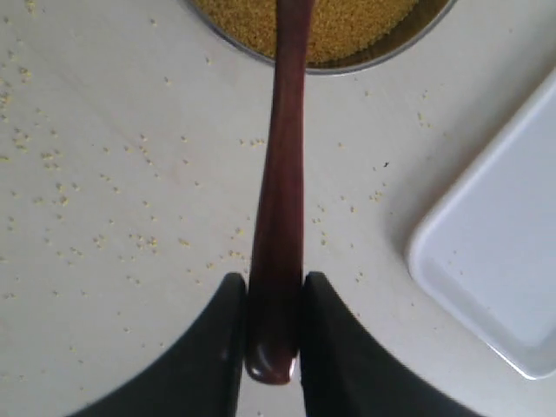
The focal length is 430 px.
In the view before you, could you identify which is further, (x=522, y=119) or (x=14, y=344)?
(x=522, y=119)

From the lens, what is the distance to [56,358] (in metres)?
0.24

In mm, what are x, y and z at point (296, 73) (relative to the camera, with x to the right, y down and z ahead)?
(6, -31, 115)

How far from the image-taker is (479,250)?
0.30 m

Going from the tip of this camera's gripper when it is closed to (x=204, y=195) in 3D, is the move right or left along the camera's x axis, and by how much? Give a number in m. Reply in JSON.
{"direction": "left", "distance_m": 0.039}

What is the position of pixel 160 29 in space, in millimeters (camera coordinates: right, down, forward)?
(-56, -78, 209)

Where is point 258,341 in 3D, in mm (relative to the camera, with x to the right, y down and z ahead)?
(-4, 37, 104)

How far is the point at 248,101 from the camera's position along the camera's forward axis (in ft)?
0.75

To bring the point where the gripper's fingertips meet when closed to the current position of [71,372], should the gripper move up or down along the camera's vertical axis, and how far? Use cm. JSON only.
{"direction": "down", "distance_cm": 7.2}

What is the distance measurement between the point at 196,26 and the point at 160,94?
0.04 metres

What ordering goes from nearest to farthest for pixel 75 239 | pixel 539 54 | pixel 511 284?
pixel 75 239 < pixel 539 54 < pixel 511 284

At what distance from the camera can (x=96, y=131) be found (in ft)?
0.70

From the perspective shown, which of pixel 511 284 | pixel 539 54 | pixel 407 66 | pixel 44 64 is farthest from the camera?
pixel 511 284

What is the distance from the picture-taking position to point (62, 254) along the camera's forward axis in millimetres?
227

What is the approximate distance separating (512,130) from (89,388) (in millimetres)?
299

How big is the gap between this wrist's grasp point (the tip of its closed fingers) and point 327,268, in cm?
15.7

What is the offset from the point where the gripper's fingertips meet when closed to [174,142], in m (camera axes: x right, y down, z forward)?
(-0.053, -0.057, 0.105)

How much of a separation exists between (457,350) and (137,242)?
0.24 metres

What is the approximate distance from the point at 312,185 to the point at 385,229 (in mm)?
60

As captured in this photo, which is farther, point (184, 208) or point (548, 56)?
point (548, 56)

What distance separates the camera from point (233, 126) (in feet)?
0.76

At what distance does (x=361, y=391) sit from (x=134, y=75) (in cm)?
18.9

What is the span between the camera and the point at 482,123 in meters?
0.27

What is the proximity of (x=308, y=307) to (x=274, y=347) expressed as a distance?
0.60 inches

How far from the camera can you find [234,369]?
3.15 inches

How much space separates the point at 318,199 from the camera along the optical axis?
0.26 m

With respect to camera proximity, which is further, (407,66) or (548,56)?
(548,56)
